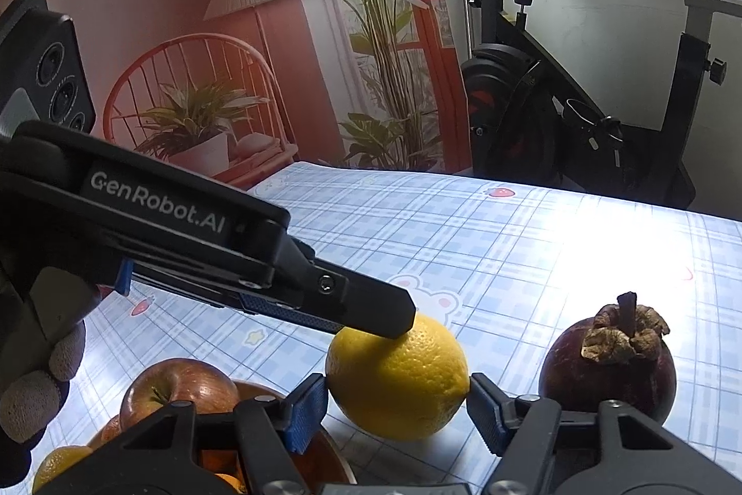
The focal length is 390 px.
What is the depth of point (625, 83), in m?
0.86
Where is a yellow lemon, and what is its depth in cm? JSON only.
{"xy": [401, 388], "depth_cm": 11.9}
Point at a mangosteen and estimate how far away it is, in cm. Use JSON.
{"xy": [616, 353], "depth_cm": 11.3}
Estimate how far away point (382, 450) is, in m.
0.17
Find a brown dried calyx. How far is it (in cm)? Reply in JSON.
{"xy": [627, 330], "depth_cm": 11.9}
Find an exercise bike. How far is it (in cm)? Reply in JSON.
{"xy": [536, 125], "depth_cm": 92.2}
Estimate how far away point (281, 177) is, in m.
0.53
